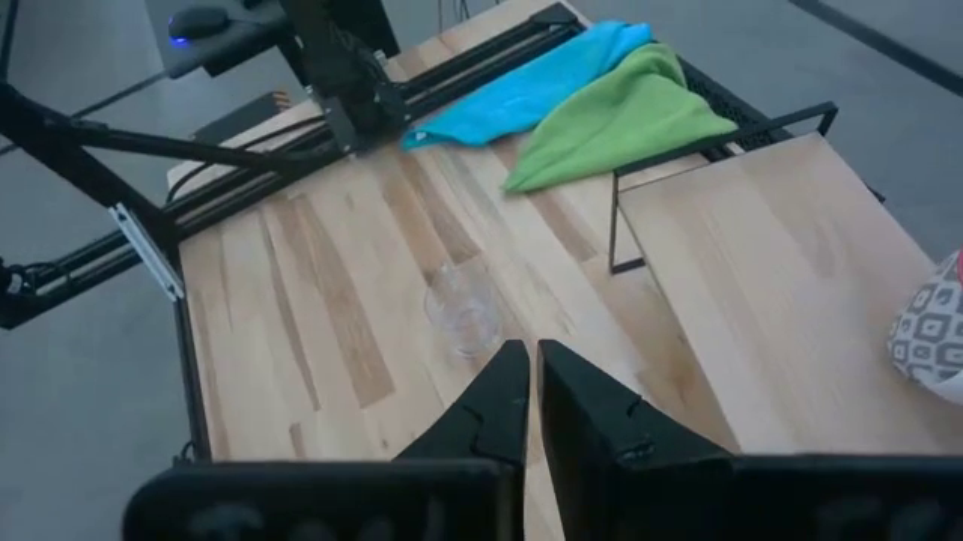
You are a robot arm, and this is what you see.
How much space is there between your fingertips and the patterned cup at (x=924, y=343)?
327 mm

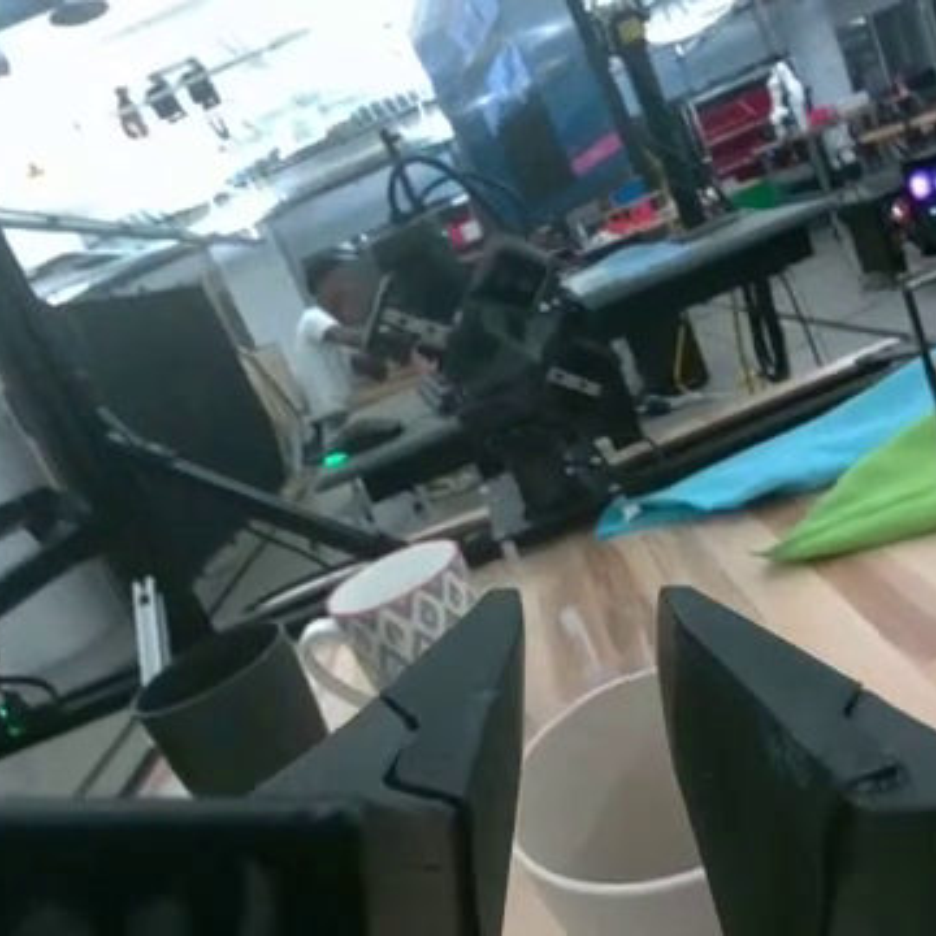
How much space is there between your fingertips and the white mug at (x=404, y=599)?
363 mm

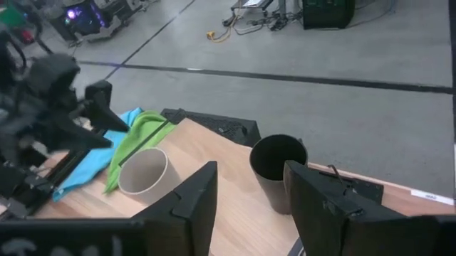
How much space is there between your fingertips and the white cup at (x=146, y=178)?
360 mm

